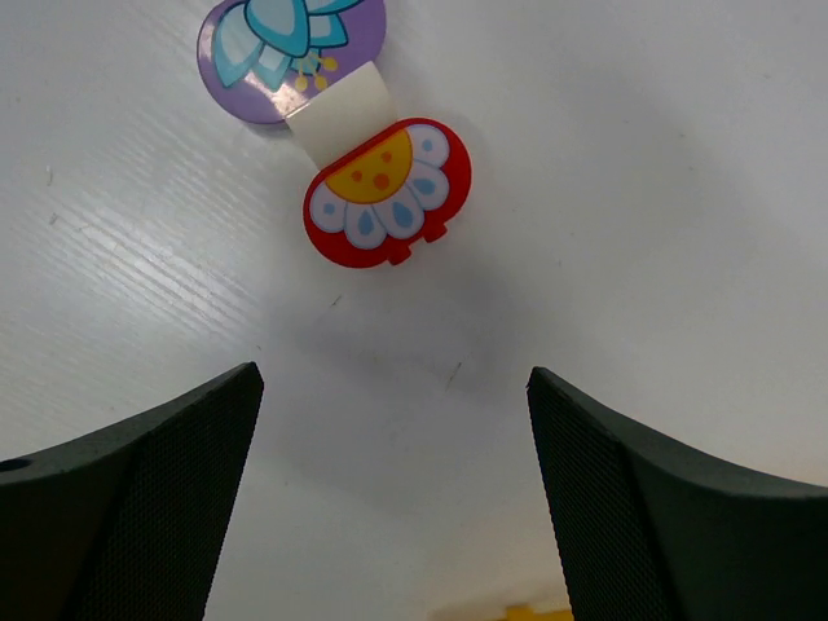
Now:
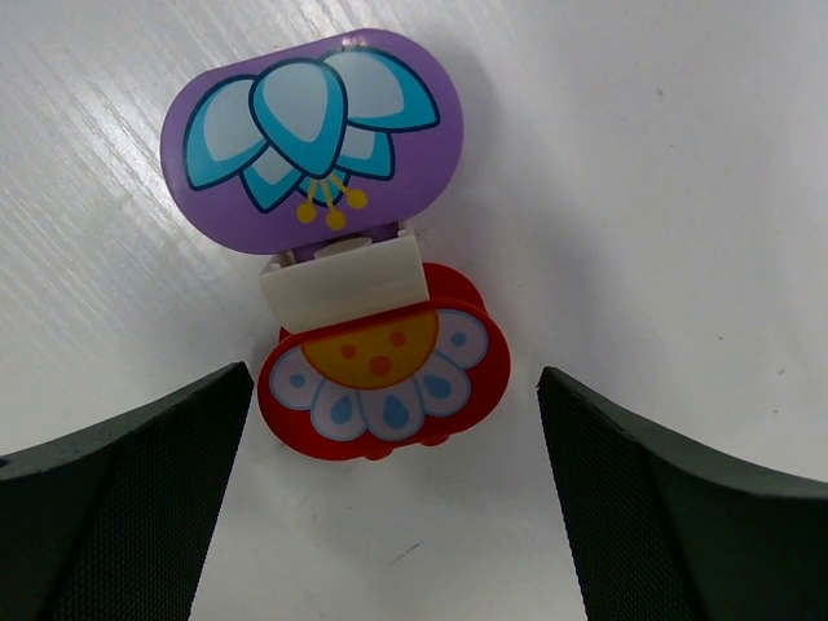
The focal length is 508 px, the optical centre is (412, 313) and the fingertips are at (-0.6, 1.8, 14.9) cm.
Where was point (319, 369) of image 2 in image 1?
[341, 196]
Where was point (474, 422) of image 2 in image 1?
[458, 207]
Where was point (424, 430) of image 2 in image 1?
[426, 222]
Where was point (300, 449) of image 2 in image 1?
[346, 264]
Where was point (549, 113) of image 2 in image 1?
out of view
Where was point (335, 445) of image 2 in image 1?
[369, 253]
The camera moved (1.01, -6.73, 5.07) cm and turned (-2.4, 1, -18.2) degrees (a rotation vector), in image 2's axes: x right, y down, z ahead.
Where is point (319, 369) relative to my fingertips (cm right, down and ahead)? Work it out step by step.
Same point in image 1: (341, 196)
Lens distortion: small
Corrected for the turn = (341, 196) rotated by (2.4, -1, 18.2) degrees = (375, 155)
Parallax in y = 155 - 369 = -214 px
Pixels from centre = 155 - 313 = -158 px
Depth = (focal length · move down - pixels from centre · move ahead) / parallax = (508 · (-6.73) - (-158) · 5.07) / (-214) = (-3418.84 - (-801.06)) / (-214) = -2617.78 / (-214) = 12.2 cm
Right of the camera = (x - centre x) · depth / focal length = (319 - 412) · 12.2 / 508 = -2.2 cm
Down from the camera = (y - centre y) · depth / focal length = (369 - 313) · 12.2 / 508 = 1.3 cm
From the fingertips = (right, down, depth) - fingertips = (-2.2, 1.3, 12.2) - (-0.6, 1.8, 14.9) = (-1.6, -0.5, -2.7) cm
Is that point where the fingertips would close? no
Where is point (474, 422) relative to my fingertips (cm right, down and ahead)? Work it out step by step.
Same point in image 1: (458, 207)
Lens distortion: small
Corrected for the turn = (458, 207) rotated by (2.4, -1, 18.2) degrees = (484, 204)
Parallax in y = 204 - 422 = -218 px
Pixels from centre = 204 - 313 = -109 px
Depth = (focal length · move down - pixels from centre · move ahead) / parallax = (508 · (-6.73) - (-109) · 5.07) / (-218) = (-3418.84 - (-552.63)) / (-218) = -2866.21 / (-218) = 13.1 cm
Right of the camera = (x - centre x) · depth / focal length = (474 - 412) · 13.1 / 508 = 1.6 cm
Down from the camera = (y - centre y) · depth / focal length = (422 - 313) · 13.1 / 508 = 2.8 cm
From the fingertips = (right, down, depth) - fingertips = (1.6, 2.8, 13.1) - (-0.6, 1.8, 14.9) = (2.2, 1.0, -1.8) cm
Is that point where the fingertips would close? maybe
